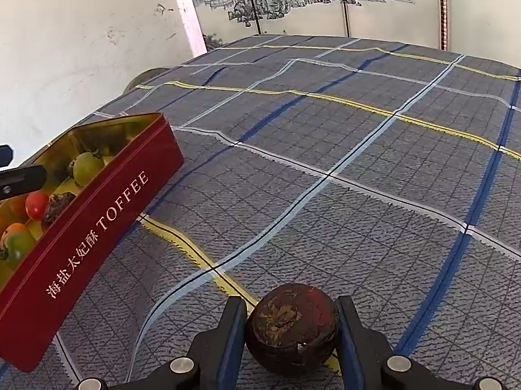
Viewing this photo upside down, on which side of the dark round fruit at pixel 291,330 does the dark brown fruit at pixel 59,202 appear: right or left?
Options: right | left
right
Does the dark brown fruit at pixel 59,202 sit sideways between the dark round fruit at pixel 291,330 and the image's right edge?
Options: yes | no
no
